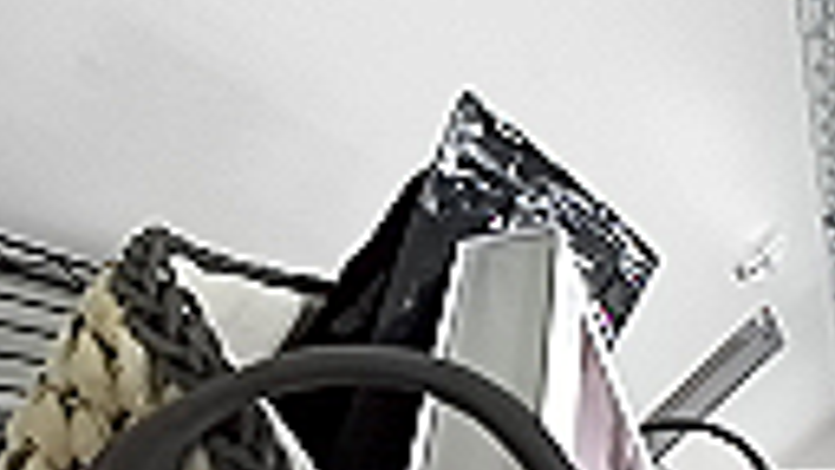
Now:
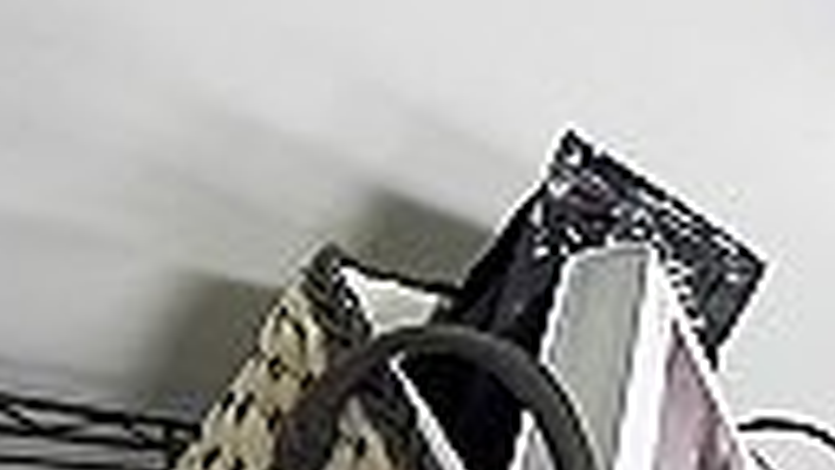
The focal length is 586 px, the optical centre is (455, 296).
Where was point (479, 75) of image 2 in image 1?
out of view
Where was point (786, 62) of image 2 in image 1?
[500, 3]
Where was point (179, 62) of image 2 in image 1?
out of view
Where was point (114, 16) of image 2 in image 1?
out of view
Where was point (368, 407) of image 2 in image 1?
moved
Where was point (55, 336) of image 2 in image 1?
out of view
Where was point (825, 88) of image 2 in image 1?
[536, 31]
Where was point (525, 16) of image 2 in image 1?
out of view
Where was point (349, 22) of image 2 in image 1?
out of view
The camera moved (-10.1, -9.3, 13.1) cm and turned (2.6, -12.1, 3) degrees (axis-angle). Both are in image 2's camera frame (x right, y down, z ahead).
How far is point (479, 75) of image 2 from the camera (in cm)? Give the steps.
Same point in image 1: out of view, so can't triangulate
Depth ≈ 36.0 cm
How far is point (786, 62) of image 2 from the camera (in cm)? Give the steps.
Same point in image 1: (500, 3)
Lens distortion: small
With the camera's turn undone = (500, 3) rotated by (-2.6, 12.1, -3) degrees = (611, 20)
Parallax in x = 611 − 786 = -175 px
Pixels from centre = 611 − 455 = 156 px
Depth = (focal length × move right − pixels from centre × move ahead) / parallax = (586 × (-10.1) − 156 × 13.1) / (-175) = (-5918.6 − 2043.6) / (-175) = -7962.2 / (-175) = 45.5 cm
